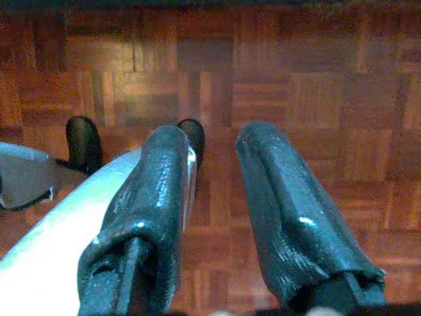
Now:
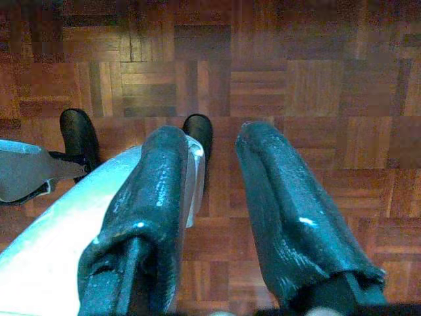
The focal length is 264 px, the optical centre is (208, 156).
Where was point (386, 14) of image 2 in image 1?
[386, 29]
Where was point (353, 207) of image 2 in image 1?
[352, 218]
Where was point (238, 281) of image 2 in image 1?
[237, 290]
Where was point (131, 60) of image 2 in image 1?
[134, 71]
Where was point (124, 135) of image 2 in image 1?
[126, 144]
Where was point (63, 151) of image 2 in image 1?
[67, 158]
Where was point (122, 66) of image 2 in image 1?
[124, 76]
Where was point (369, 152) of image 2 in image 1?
[368, 164]
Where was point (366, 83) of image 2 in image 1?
[367, 96]
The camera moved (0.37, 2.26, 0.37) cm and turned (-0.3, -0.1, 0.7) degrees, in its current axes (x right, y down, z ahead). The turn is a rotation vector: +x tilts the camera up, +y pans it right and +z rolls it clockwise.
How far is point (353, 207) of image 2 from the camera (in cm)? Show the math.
Same point in image 1: (352, 218)
Lens distortion: small
Without the rotation = (352, 218) rotated by (0.3, 0.1, -0.7) degrees = (353, 215)
Shift in y = 215 - 207 = 8 px, too small to triangulate
Depth by eye ~ 69.9 cm
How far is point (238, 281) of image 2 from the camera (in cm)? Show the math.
Same point in image 1: (237, 290)
Lens distortion: small
Without the rotation = (237, 290) rotated by (0.3, 0.1, -0.7) degrees = (239, 288)
Shift in y = 288 - 281 = 7 px, too small to triangulate
Depth by eye ~ 73.7 cm
